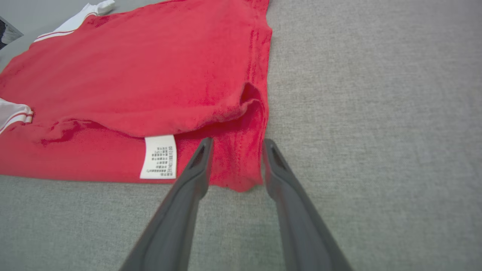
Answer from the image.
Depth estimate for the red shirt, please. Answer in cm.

Roughly 17.1 centimeters from the viewpoint.

